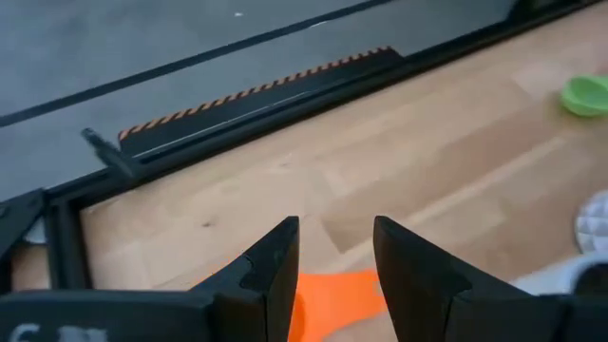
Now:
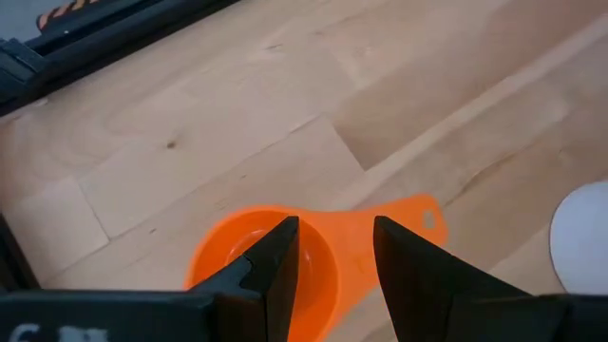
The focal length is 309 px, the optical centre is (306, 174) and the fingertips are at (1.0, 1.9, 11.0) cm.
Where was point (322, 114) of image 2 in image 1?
[313, 211]
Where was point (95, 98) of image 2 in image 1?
[166, 191]
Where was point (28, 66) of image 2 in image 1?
[133, 170]
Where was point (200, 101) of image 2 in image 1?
[232, 197]
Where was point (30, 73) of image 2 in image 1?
[133, 174]
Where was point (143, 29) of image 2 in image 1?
[203, 151]
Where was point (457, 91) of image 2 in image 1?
[413, 201]
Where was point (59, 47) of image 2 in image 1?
[152, 160]
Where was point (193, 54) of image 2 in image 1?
[231, 167]
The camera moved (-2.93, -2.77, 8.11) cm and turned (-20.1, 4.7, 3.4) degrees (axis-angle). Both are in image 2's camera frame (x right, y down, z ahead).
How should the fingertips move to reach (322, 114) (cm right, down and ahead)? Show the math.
Same point in image 1: (313, 211)
Lens distortion: small
Without the rotation = (313, 211) rotated by (20.1, -4.7, -3.4) degrees = (286, 101)
Shift in x = 286 − 322 = -36 px
Pixels from centre = 286 − 306 = -20 px
Depth = (focal length × move right − pixels from centre × move ahead) ÷ shift = (309 × (-2.93) − (-20) × 8.11) ÷ (-36) = (-905.37 − (-162.2)) ÷ (-36) = -743.17 ÷ (-36) = 20.6 cm
Right of the camera = (x − centre x) × depth ÷ focal length = (322 − 306) × 20.6 ÷ 309 = 1.1 cm
Down from the camera = (y − centre y) × depth ÷ focal length = (114 − 174) × 20.6 ÷ 309 = -4.0 cm
From the fingertips = (right, down, depth) − fingertips = (1.1, -4.0, 20.6) − (1.0, 1.9, 11.0) = (0.1, -5.9, 9.6) cm
Is that point where the fingertips would close? no
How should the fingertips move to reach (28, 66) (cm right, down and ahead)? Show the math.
Same point in image 1: (133, 170)
Lens distortion: small
Without the rotation = (133, 170) rotated by (20.1, -4.7, -3.4) degrees = (82, 66)
Shift in x = 82 − 28 = 54 px
Pixels from centre = 82 − 306 = -224 px
Depth = (focal length × move right − pixels from centre × move ahead) ÷ shift = (309 × (-2.93) − (-224) × 8.11) ÷ 54 = (-905.37 − (-1816.64)) ÷ 54 = 911.27 ÷ 54 = 16.9 cm
Right of the camera ≈ -15.5 cm
Down from the camera ≈ -6.0 cm
From the fingertips = (right, down, depth) − fingertips = (-15.5, -6.0, 16.9) − (1.0, 1.9, 11.0) = (-16.5, -7.9, 5.9) cm
Is that point where the fingertips would close? no
